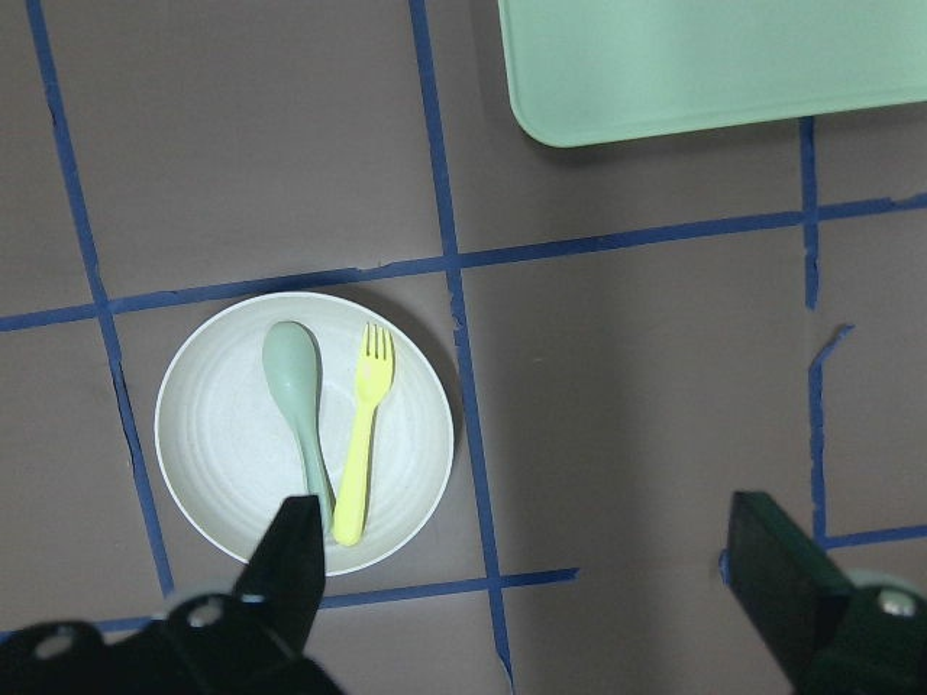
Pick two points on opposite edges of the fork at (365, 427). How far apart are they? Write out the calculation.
True span: about 15.4 cm
Opposite edges: (346, 545), (382, 328)
Span in the image = sqrt((382 - 346)^2 + (545 - 328)^2) = 220 px
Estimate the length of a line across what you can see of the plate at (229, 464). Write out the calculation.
True span: about 19.5 cm
Opposite edges: (157, 406), (452, 456)
Span in the image = sqrt((452 - 157)^2 + (456 - 406)^2) = 299 px
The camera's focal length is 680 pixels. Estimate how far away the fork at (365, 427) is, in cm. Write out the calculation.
Distance from the camera = focal length * true span / span in the image = 680 * 15.4 / 220 = 47.6 cm
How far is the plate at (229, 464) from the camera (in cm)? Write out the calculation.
Distance from the camera = focal length * true span / span in the image = 680 * 19.5 / 299 = 44.3 cm
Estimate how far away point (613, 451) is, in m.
0.48
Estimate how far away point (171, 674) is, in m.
0.09
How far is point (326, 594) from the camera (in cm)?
49.8
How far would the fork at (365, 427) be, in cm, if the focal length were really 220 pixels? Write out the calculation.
Distance from the camera = focal length * true span / span in the image = 220 * 15.4 / 220 = 15.4 cm
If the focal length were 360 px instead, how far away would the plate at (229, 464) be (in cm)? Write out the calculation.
Distance from the camera = focal length * true span / span in the image = 360 * 19.5 / 299 = 23.5 cm
